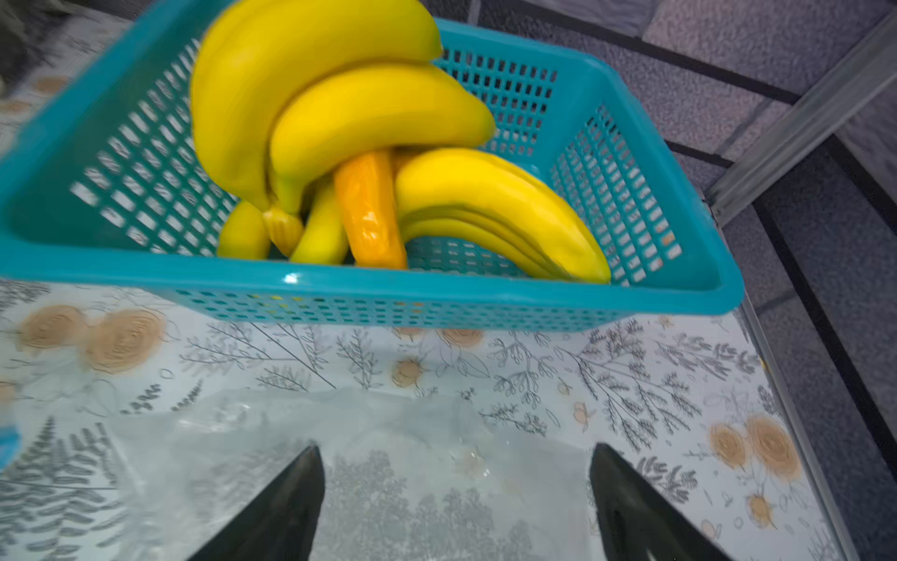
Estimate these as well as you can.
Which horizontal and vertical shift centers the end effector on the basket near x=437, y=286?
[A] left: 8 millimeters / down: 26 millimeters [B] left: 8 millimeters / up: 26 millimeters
[B]
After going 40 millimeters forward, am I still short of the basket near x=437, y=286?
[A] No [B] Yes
[B]
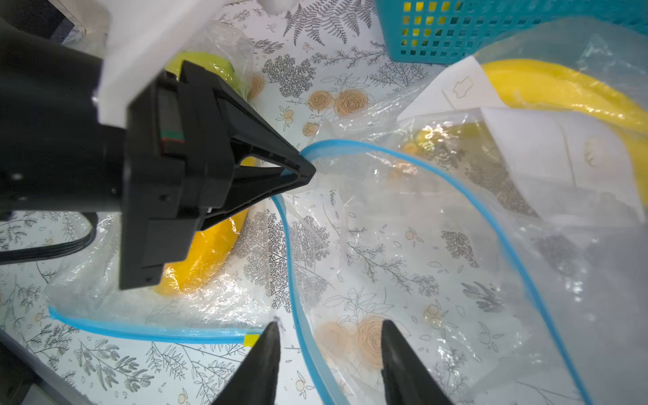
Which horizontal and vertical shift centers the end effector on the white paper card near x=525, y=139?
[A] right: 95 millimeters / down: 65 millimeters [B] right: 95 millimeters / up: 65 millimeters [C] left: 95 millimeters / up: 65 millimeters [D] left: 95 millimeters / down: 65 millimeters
[B]
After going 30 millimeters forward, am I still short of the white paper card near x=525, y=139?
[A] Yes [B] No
[A]
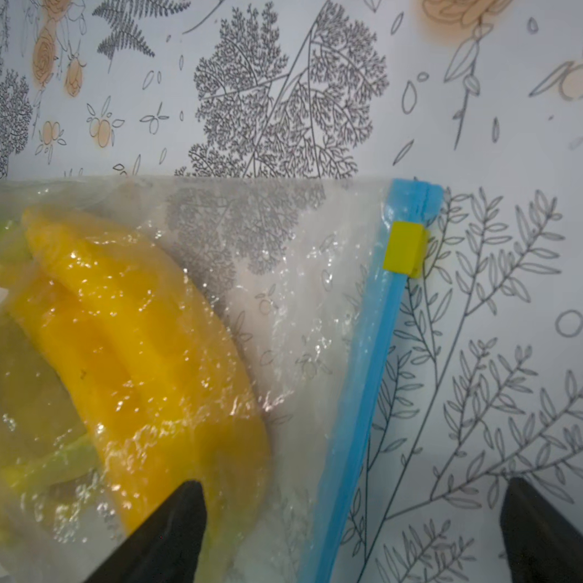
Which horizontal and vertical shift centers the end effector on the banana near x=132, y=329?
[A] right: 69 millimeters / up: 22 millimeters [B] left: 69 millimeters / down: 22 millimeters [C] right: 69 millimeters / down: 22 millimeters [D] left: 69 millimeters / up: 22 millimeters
[D]
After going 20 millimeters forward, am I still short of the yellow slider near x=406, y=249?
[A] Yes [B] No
[A]
